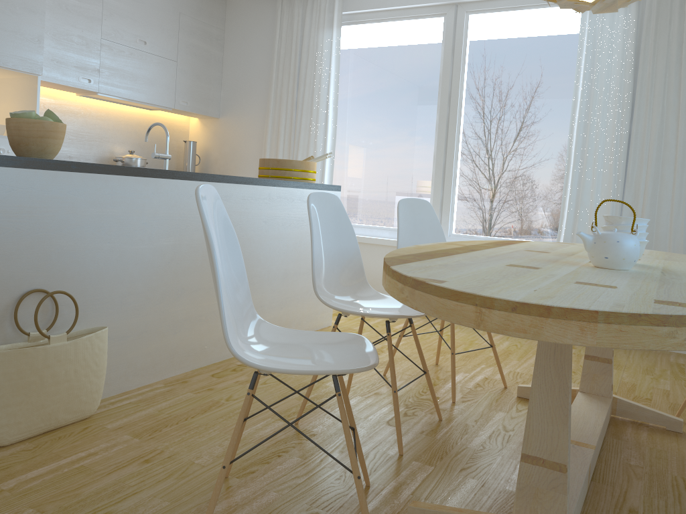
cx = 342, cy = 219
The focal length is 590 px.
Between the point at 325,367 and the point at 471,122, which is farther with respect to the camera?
the point at 471,122

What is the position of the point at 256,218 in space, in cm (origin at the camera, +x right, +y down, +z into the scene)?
(-47, -1, 320)

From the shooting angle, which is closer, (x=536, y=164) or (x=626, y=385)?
(x=626, y=385)

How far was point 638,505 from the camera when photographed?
1830 millimetres

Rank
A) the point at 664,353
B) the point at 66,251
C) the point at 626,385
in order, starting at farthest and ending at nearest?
the point at 664,353 → the point at 626,385 → the point at 66,251

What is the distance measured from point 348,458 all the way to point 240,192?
1519 millimetres

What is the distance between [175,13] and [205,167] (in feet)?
4.83

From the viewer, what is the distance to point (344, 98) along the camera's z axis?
5.24 m

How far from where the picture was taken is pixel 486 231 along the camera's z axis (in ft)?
15.2

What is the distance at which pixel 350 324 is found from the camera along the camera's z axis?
4.08 meters

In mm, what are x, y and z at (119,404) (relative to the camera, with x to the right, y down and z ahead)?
(-889, 737, 2360)

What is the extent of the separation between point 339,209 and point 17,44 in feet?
8.73

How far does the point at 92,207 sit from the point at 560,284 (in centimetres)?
175

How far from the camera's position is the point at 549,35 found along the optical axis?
4.39 meters

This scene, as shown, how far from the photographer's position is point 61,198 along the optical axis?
217 centimetres

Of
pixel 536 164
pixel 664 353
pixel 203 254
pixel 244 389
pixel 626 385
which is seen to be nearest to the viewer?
pixel 244 389

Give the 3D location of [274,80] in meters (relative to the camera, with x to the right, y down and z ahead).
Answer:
(-0.63, -1.27, 5.43)

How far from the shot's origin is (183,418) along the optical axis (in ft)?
7.43

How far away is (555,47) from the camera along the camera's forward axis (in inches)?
172

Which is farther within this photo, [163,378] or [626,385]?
[626,385]

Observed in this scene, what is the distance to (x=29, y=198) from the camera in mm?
2064

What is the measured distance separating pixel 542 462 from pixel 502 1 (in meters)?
3.85

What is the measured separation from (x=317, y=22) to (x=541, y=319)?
458cm
